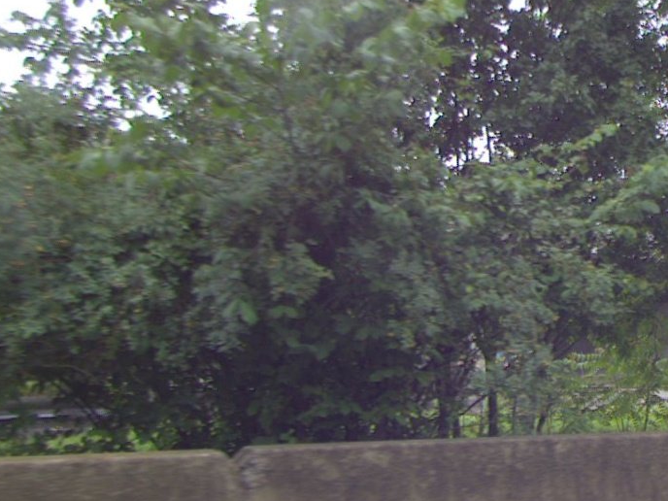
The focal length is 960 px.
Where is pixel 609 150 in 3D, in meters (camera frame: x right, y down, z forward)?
(2.29, -0.82, 7.85)

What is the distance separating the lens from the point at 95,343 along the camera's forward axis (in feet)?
21.1

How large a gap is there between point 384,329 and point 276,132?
51.1 inches

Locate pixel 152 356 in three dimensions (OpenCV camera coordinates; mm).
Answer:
(-1185, 698, 6775)

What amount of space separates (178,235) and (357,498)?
109 inches

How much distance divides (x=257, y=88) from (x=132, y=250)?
5.17 ft

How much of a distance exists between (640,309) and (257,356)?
5460mm

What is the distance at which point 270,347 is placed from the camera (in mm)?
6970

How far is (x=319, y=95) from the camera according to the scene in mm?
5576

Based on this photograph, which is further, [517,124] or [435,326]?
[517,124]

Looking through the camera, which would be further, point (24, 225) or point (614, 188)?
point (614, 188)

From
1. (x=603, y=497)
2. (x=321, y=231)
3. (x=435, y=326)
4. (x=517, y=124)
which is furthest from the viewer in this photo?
(x=517, y=124)

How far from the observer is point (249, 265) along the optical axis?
5.74m

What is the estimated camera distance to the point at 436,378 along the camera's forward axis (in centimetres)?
680

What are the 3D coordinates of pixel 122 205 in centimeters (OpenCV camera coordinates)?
(-130, -26, 652)

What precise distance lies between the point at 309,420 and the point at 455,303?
1802mm

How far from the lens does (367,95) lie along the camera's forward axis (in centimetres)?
557

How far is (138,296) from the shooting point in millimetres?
5973

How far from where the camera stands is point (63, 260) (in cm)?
706

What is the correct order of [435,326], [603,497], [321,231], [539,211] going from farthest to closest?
[539,211], [321,231], [435,326], [603,497]

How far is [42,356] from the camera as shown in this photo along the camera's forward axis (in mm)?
6482

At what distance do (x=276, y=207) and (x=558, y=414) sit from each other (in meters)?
2.96

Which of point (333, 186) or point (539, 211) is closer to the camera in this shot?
point (333, 186)
